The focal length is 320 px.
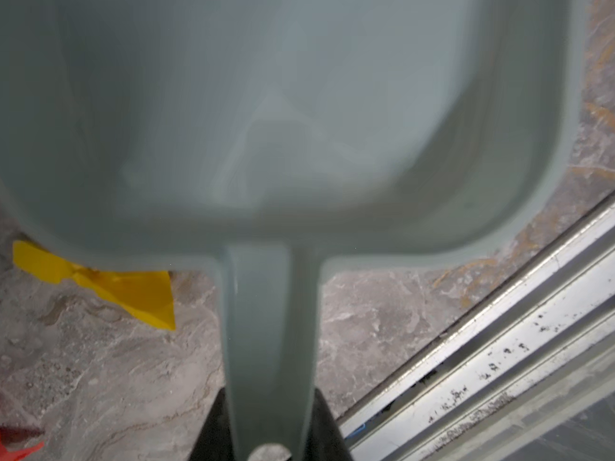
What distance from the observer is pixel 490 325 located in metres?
0.174

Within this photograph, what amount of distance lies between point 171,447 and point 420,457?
16.1 centimetres

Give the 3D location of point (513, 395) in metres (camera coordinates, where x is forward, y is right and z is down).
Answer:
(0.192, 0.113, 0.086)

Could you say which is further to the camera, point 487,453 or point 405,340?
point 487,453

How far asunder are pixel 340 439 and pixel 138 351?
0.489 feet

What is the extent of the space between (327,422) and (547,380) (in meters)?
0.173

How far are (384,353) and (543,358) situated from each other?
8.3cm

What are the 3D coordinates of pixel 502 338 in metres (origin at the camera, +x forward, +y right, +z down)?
(0.176, 0.099, 0.052)

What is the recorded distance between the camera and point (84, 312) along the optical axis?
16.1 cm

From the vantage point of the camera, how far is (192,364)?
17.7 cm

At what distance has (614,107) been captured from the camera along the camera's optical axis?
0.442 ft

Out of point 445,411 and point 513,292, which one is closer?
point 513,292

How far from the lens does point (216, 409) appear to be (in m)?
0.077

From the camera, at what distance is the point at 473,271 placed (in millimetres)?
161

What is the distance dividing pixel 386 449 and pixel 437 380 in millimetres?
58

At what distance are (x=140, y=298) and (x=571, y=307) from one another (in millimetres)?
206

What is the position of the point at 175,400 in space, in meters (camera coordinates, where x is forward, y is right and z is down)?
(0.187, -0.082, 0.097)

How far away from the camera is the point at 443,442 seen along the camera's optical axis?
205 mm

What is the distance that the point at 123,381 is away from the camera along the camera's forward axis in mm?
180

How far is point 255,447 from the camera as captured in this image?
0.075 m

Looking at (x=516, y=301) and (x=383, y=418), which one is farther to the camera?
(x=383, y=418)
